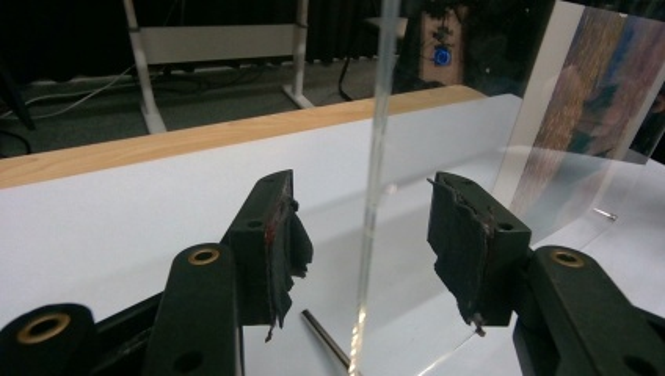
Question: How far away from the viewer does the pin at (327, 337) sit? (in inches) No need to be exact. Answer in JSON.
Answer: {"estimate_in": 8}

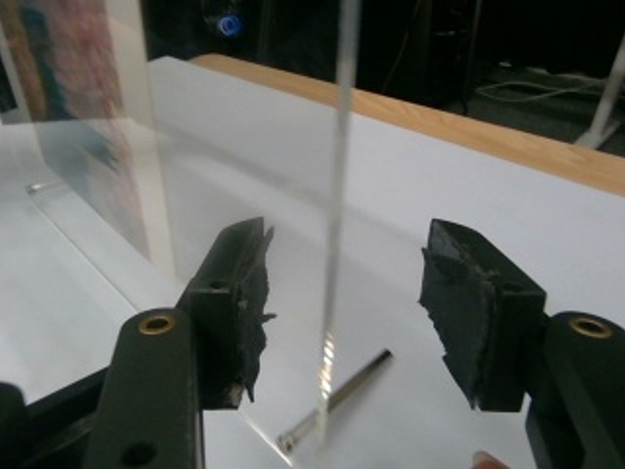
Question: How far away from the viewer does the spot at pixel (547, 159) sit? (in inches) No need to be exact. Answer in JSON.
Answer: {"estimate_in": 14}

